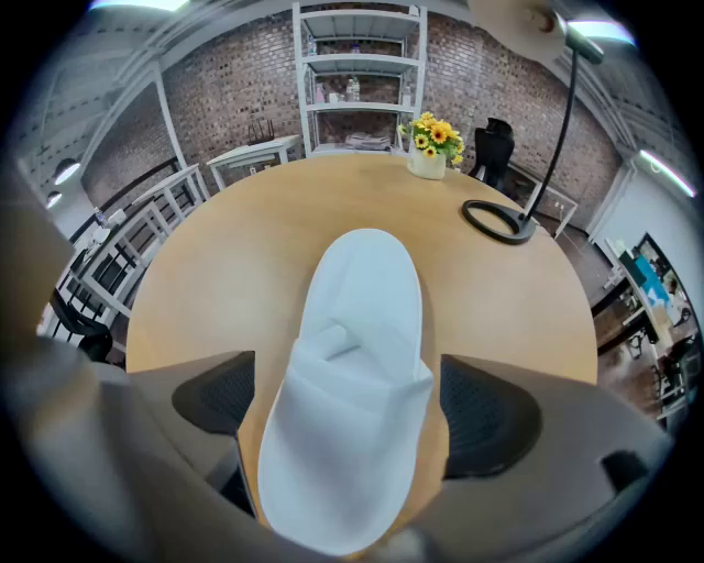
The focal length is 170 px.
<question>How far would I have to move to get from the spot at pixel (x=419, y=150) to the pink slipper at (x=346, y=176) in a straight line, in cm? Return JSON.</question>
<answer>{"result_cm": null}</answer>
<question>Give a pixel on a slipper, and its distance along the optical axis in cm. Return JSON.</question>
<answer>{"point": [362, 297], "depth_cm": 12.3}</answer>
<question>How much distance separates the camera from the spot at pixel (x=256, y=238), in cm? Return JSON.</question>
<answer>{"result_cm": 25.5}</answer>
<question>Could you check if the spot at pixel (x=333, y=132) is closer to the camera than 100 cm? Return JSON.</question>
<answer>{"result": false}</answer>
